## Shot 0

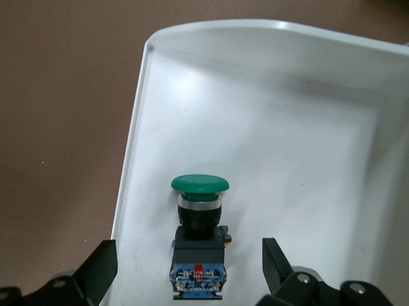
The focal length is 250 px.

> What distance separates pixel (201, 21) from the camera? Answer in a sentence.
The z-distance from the camera to pixel (201, 21) is 26.3 centimeters.
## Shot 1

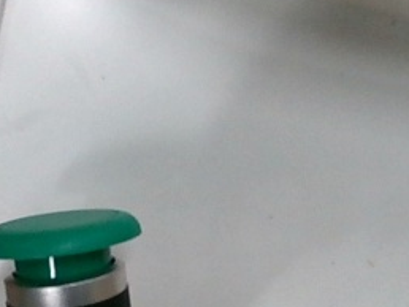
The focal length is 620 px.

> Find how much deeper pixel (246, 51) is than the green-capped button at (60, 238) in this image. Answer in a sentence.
The offset in depth of pixel (246, 51) relative to the green-capped button at (60, 238) is 7.0 centimeters.
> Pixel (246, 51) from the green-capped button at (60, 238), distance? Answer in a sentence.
The direct distance between pixel (246, 51) and the green-capped button at (60, 238) works out to 9.8 centimeters.
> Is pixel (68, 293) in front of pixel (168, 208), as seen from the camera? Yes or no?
yes
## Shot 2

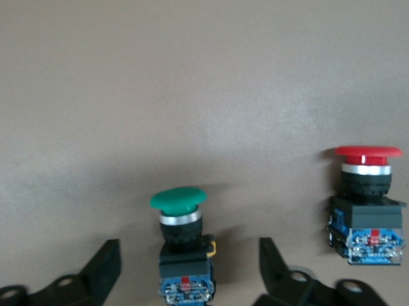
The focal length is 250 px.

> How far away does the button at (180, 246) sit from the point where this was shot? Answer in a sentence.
The z-distance from the camera to the button at (180, 246) is 16.3 centimeters.
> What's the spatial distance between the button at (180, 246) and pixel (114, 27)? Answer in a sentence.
distance from the button at (180, 246) to pixel (114, 27) is roughly 16.8 centimeters
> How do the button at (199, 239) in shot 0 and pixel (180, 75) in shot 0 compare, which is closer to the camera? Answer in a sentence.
The button at (199, 239) in shot 0 and pixel (180, 75) in shot 0 differ in depth, and the closer of them is the button at (199, 239) in shot 0.
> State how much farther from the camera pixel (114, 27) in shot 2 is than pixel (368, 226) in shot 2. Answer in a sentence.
Behind pixel (368, 226) in shot 2, at a greater camera distance, sits pixel (114, 27) in shot 2, by 2.9 centimeters.
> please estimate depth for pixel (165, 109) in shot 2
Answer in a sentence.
From where the picture was taken, pixel (165, 109) in shot 2 is about 18.7 centimeters away.
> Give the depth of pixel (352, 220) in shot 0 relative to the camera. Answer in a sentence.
Pixel (352, 220) in shot 0 has a depth from the camera of 20.2 centimeters.
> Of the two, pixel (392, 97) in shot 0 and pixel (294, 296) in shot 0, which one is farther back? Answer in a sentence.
Looking at pixel (392, 97) in shot 0 and pixel (294, 296) in shot 0, the one further back is pixel (392, 97) in shot 0.
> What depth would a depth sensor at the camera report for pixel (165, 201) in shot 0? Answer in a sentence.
The z-distance from the camera to pixel (165, 201) in shot 0 is 18.7 centimeters.
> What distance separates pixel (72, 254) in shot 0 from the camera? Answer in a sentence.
Measured from the camera, pixel (72, 254) in shot 0 is 27.0 centimeters away.
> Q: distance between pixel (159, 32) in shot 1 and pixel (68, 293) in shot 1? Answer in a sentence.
The 3D distance between pixel (159, 32) in shot 1 and pixel (68, 293) in shot 1 comes to 9.5 centimeters.
